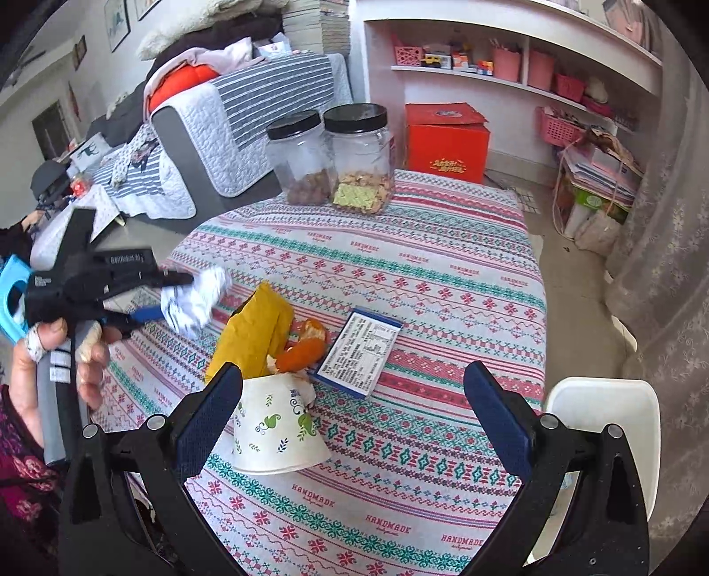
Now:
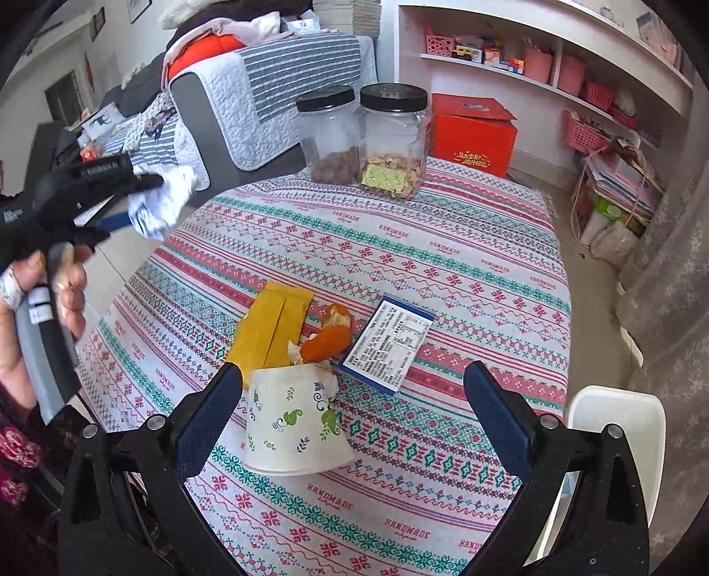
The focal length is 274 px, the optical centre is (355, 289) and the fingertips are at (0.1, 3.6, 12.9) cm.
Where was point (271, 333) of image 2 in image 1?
[253, 347]
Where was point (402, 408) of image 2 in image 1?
[375, 411]
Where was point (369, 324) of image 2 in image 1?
[340, 335]
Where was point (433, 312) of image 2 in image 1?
[402, 320]
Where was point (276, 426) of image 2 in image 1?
[258, 429]
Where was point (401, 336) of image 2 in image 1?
[370, 345]
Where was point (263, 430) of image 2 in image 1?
[247, 434]
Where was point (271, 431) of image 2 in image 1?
[254, 434]
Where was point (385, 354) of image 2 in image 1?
[356, 362]
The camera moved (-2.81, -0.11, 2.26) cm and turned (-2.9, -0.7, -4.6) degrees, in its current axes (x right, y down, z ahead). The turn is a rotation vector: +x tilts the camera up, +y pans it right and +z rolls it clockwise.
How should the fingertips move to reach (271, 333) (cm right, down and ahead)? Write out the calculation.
In image 1: (253, 347)
Lens distortion: too large to triangulate
Depth ≈ 25.2 cm
Right of the camera ≈ -8.1 cm
Down from the camera ≈ 4.2 cm
Offset = (right, down, depth) - fingertips = (-8.1, 4.2, 25.2) - (0.1, 3.6, 12.9) = (-8.2, 0.6, 12.3) cm
If I closed now, would that point be between the fingertips? no
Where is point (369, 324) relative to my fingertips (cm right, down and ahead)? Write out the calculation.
In image 1: (340, 335)
Lens distortion: small
With the camera's turn undone = (340, 335) rotated by (2.9, 0.7, 4.6) degrees = (340, 320)
Disparity in x = 340 - 369 = -29 px
Pixels from centre = 340 - 355 = -15 px
Depth = (focal length × move right - pixels from centre × move ahead) / disparity = (274 × (-2.81) - (-15) × 2.26) / (-29) = (-769.94 - (-33.9)) / (-29) = -736.04 / (-29) = 25.4 cm
Right of the camera = (x - centre x) × depth / focal length = (369 - 355) × 25.4 / 274 = 1.3 cm
Down from the camera = (y - centre y) × depth / focal length = (324 - 289) × 25.4 / 274 = 3.2 cm
Offset = (right, down, depth) - fingertips = (1.3, 3.2, 25.4) - (0.1, 3.6, 12.9) = (1.2, -0.4, 12.5) cm
If I closed now, would that point be between the fingertips? no
